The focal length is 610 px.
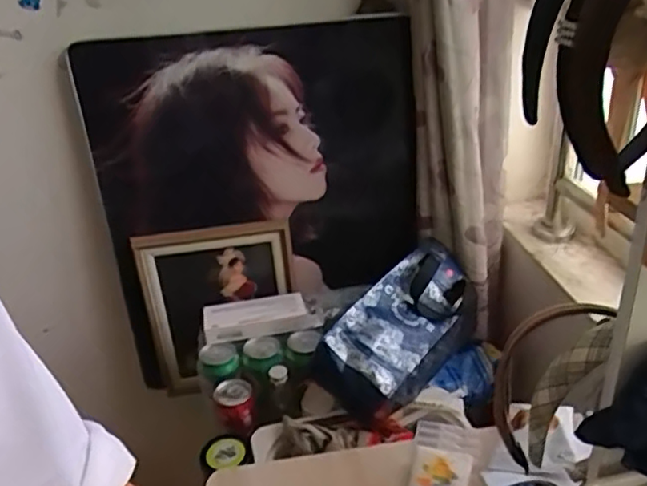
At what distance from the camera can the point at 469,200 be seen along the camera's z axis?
37.46 inches

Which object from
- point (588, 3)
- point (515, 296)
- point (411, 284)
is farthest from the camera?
point (515, 296)

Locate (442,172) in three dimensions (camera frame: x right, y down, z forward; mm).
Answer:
(185, -110, 955)

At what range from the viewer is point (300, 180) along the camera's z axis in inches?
39.53

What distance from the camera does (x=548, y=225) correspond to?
1097 millimetres

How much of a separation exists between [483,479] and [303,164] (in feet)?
1.896

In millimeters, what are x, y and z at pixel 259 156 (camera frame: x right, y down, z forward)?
(-103, -139, 996)

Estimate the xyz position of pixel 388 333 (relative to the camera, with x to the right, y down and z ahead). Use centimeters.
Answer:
(9.4, 12.9, 88.3)

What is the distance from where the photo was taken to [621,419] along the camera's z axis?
408mm

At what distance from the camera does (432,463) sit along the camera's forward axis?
594 millimetres

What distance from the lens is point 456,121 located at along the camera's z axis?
2.989 ft

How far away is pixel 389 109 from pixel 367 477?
72.2 cm

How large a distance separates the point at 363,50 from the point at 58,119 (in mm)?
585

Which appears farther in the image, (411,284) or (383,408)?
(411,284)

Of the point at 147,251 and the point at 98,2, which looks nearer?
the point at 98,2

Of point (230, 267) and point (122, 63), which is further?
point (230, 267)

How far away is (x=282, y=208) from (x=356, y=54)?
41.6cm

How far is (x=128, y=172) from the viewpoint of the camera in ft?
3.226

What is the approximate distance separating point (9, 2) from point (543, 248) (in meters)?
0.913

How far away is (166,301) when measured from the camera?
105.8 cm

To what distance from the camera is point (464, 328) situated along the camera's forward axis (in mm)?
982

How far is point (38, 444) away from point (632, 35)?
40.8 cm

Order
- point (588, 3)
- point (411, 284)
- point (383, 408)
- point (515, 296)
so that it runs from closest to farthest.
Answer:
point (588, 3), point (383, 408), point (411, 284), point (515, 296)
